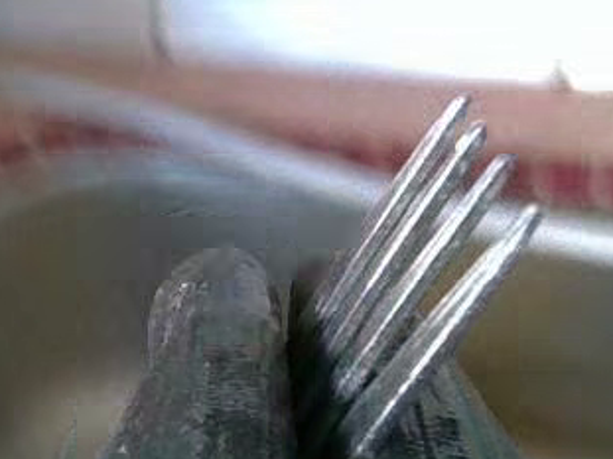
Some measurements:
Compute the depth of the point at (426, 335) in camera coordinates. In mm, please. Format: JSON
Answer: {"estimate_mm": 69}
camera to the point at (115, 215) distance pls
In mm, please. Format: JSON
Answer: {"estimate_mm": 331}
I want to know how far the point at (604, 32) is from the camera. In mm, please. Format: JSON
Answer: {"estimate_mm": 341}
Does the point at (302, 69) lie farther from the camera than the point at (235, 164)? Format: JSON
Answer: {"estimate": true}
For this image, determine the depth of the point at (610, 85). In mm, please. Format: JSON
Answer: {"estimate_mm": 352}
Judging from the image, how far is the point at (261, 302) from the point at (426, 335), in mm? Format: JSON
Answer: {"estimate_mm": 16}
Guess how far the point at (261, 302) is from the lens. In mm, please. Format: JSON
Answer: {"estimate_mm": 75}
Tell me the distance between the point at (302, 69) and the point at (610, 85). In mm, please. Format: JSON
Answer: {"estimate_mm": 132}
